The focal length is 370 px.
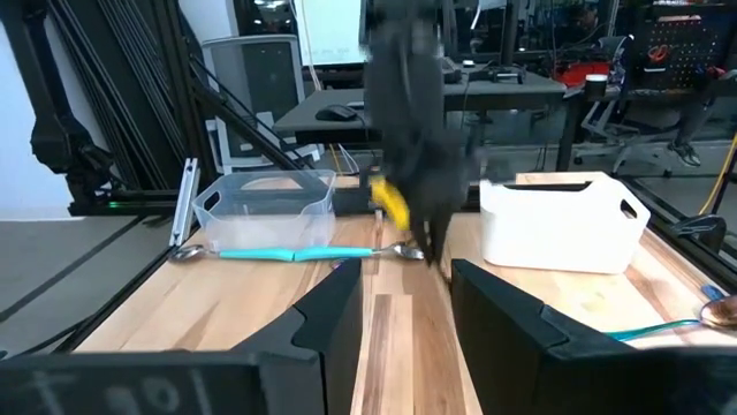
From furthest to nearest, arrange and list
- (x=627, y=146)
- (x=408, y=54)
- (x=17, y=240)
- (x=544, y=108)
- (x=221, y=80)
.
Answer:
(x=627, y=146)
(x=17, y=240)
(x=221, y=80)
(x=544, y=108)
(x=408, y=54)

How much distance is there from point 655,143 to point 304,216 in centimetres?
330.8

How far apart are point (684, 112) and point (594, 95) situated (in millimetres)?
1038

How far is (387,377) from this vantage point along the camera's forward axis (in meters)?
0.346

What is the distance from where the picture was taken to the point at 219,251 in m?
0.547

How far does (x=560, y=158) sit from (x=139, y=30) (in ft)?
9.646

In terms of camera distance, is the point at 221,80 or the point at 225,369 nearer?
the point at 225,369

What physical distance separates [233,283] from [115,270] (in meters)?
2.010

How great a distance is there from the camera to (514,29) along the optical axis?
1235mm

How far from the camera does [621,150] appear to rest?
3.032 metres

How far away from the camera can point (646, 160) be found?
295.1cm

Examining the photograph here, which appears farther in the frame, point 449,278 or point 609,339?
point 449,278

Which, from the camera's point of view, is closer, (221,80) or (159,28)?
(159,28)

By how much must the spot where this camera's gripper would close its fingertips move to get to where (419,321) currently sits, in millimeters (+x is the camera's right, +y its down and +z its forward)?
(38, 107, 300)

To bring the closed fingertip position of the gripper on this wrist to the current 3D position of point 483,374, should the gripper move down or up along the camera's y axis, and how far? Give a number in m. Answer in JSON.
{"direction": "down", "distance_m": 0.018}

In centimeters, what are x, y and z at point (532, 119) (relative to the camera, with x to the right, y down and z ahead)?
(144.0, -80.3, 341.4)

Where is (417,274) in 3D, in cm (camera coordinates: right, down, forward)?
(5.4, 8.9, 48.7)

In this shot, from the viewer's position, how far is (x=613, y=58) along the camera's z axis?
84.67 inches

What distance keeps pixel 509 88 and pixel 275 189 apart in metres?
0.667

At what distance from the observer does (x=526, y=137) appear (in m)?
3.406

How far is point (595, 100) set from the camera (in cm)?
202.0

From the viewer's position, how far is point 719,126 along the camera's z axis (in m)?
2.594

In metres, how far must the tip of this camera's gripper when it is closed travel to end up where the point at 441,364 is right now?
0.284

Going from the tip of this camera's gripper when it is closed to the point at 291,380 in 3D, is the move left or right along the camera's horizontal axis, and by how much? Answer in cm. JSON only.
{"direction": "left", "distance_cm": 2.1}

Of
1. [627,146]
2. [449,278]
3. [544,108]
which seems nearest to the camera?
[449,278]

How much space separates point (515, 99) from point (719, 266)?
0.619m

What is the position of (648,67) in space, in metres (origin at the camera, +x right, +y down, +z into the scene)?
(1.352, -0.690, 1.828)
